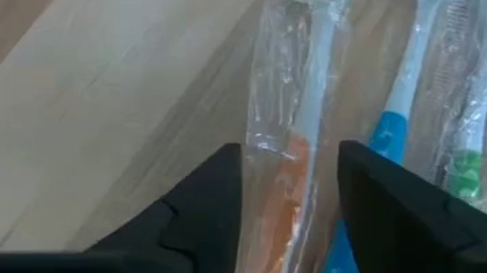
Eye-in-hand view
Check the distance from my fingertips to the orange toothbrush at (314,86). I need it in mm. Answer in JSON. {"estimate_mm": 22}
